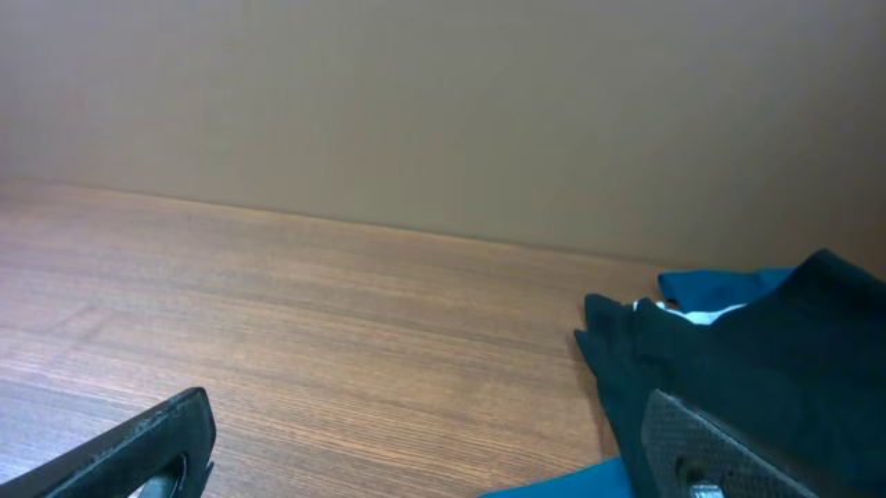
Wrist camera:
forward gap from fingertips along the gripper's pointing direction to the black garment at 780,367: 220 millimeters
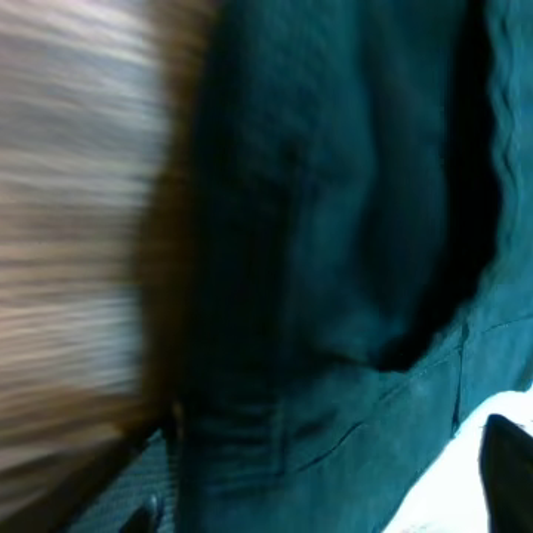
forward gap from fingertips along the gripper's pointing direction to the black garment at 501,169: 69 millimeters
